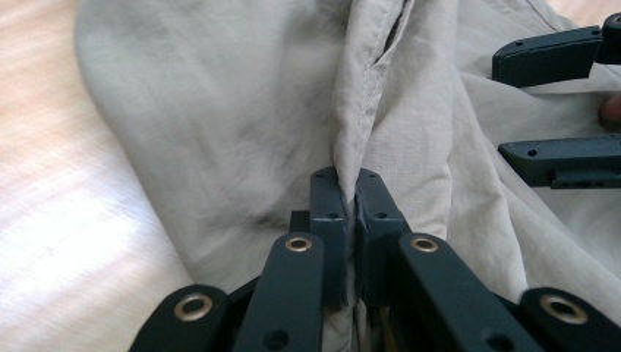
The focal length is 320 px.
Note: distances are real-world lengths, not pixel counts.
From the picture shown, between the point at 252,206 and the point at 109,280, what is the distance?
45 mm

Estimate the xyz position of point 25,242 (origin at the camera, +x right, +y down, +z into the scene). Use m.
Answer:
(-0.079, 0.018, 0.087)

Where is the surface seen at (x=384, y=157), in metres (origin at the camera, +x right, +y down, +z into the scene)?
(0.024, -0.006, 0.102)

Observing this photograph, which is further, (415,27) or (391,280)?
(415,27)

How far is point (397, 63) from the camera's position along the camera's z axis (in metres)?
0.117

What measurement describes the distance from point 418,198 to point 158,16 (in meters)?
0.104

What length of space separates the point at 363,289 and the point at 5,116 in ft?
0.392

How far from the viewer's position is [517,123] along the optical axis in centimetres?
14.6

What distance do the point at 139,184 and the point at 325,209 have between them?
0.058m

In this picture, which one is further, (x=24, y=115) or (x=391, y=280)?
(x=24, y=115)

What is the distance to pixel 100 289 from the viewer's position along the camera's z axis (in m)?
0.087

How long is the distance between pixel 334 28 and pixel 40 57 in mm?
110

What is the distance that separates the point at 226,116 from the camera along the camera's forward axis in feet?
0.333

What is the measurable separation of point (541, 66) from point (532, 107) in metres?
0.019

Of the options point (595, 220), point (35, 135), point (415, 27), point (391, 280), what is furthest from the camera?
point (595, 220)

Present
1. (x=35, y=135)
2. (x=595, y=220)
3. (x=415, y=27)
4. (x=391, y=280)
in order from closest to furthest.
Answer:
1. (x=391, y=280)
2. (x=35, y=135)
3. (x=415, y=27)
4. (x=595, y=220)

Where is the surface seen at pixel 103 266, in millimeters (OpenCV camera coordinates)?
(-59, 25, 90)

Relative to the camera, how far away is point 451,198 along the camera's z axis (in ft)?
0.354

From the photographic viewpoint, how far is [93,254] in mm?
90

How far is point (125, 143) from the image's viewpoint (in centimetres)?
9.4

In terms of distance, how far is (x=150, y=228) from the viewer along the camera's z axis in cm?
9.7

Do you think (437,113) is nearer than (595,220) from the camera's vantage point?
Yes

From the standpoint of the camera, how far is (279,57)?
119 millimetres
